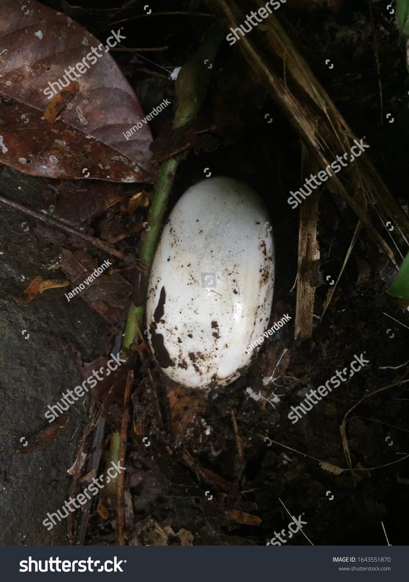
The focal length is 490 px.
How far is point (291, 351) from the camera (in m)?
0.137
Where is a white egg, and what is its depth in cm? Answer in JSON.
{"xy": [211, 284], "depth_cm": 11.6}
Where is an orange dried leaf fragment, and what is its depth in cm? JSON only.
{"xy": [42, 287], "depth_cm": 12.7}
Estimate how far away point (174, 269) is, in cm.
11.8
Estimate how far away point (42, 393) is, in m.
0.125
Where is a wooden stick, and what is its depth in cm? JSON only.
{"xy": [306, 255], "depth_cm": 12.9}
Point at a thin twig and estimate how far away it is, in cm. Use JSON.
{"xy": [121, 458], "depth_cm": 13.5}
